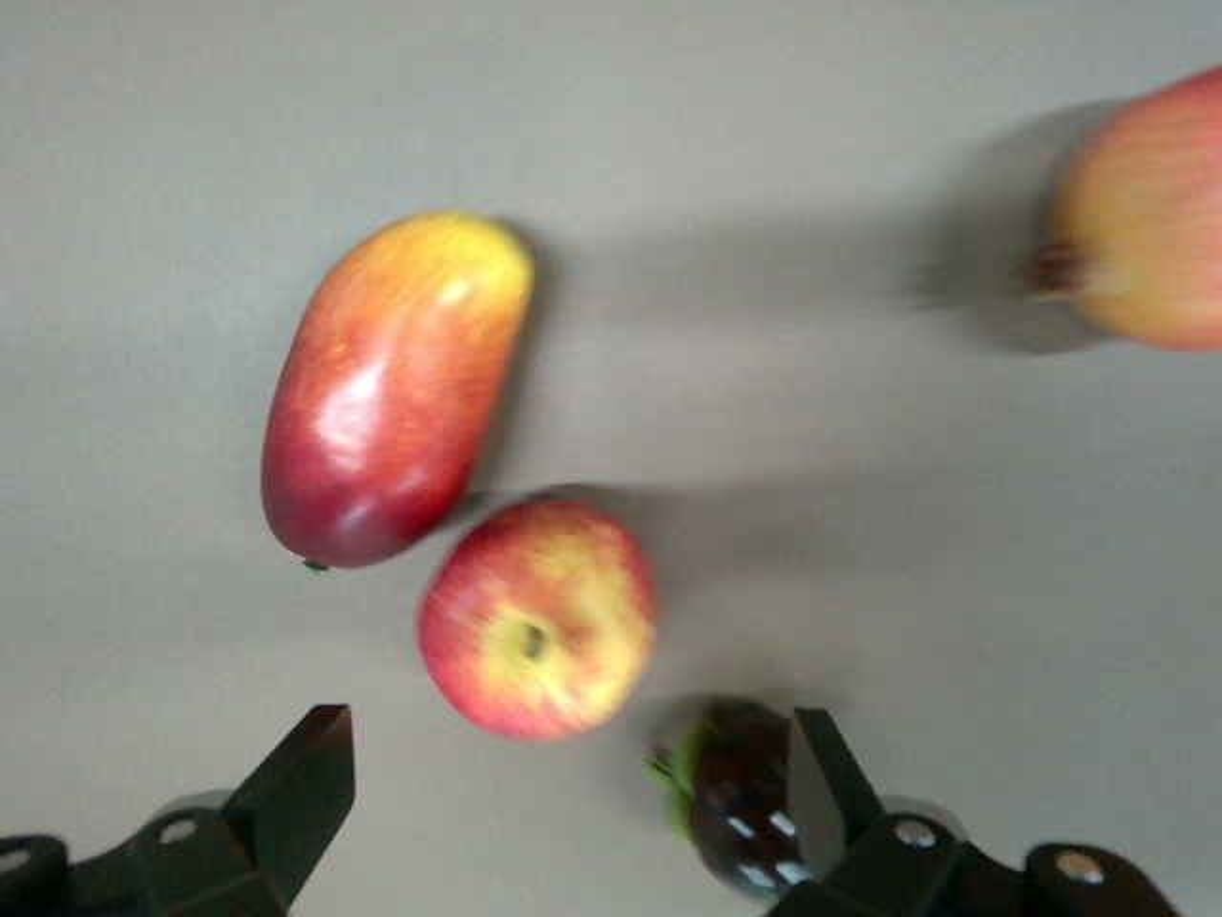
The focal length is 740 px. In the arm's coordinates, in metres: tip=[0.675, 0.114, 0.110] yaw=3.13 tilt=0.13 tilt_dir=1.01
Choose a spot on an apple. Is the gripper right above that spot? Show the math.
Apple: pixel (537, 625)
Spot straight below the gripper: (593, 646)
Gap right in the picture ≈ -0.016 m
Gap up in the picture ≈ 0.006 m
Picture right, in the arm's axes = (cos(yaw), sin(yaw)) = (cos(3.13), sin(3.13)) = (-1.000, 0.012)
Picture up, in the arm's axes = (-sin(yaw), cos(yaw)) = (-0.012, -1.000)
Move = gap right × picture right + gap up × picture up = -0.016 × (-1.000, 0.012) + 0.006 × (-0.012, -1.000) = (0.016, -0.006) m
New position = tip + move = (0.675, 0.114) + (0.016, -0.006) = (0.691, 0.108) m
Length of the move = √(0.016² + (-0.006)²) = 0.017 m
Lined up (within 0.02 m)? 0.017 < 0.02, so yes
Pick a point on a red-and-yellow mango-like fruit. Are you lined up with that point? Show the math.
Red-and-yellow mango-like fruit: pixel (401, 352)
Spot straight below the gripper: (593, 646)
Gap right in the picture ≈ -0.053 m
Gap up in the picture ≈ 0.084 m
Picture right, in the arm's axes = (cos(yaw), sin(yaw)) = (cos(3.13), sin(3.13)) = (-1.000, 0.012)
Picture up, in the arm's axes = (-sin(yaw), cos(yaw)) = (-0.012, -1.000)
Move = gap right × picture right + gap up × picture up = -0.053 × (-1.000, 0.012) + 0.084 × (-0.012, -1.000) = (0.052, -0.085) m
New position = tip + move = (0.675, 0.114) + (0.052, -0.085) = (0.727, 0.029) m
Length of the move = √(0.052² + (-0.085)²) = 0.100 m
Lined up (within 0.02 m)? 0.100 ≥ 0.02, so no
